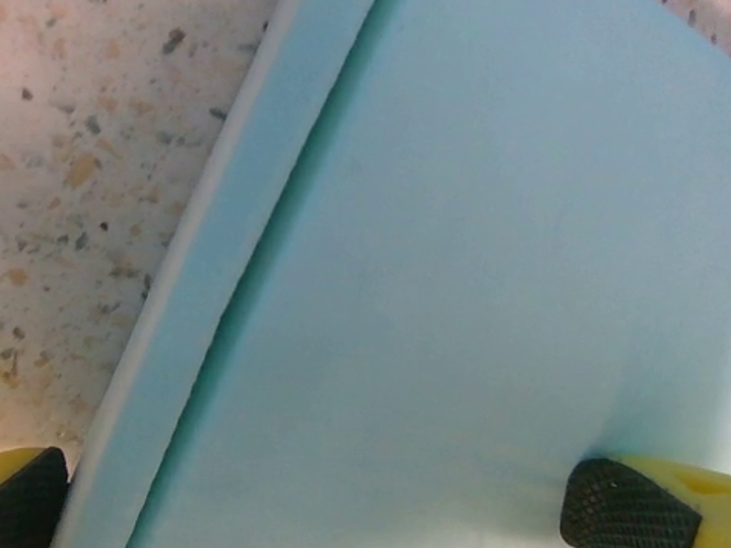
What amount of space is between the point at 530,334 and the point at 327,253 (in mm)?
36

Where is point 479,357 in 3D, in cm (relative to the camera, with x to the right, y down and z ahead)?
(1.7, 1.2, 8.9)

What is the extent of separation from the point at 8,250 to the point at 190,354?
43 mm

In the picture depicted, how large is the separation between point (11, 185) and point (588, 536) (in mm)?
107

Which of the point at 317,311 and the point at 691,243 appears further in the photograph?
the point at 691,243

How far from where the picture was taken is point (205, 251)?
0.066m

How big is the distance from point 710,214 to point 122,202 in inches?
3.73

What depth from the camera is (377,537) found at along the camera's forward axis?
0.088m

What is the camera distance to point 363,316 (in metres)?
0.080

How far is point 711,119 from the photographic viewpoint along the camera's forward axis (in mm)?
97

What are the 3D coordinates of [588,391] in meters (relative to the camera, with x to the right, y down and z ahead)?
(0.035, 0.019, 0.098)

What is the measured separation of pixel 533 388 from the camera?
9.4cm

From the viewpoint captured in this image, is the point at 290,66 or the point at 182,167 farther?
the point at 182,167

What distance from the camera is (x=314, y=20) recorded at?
6.7 cm

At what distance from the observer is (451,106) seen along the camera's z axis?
7.9cm

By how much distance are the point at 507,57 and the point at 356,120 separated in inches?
0.93

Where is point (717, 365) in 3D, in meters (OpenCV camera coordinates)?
(0.061, 0.016, 0.108)

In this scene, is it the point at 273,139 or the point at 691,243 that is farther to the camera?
the point at 691,243

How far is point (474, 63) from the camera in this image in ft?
0.260

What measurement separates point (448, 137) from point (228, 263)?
0.111ft

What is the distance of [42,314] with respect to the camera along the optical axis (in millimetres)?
93
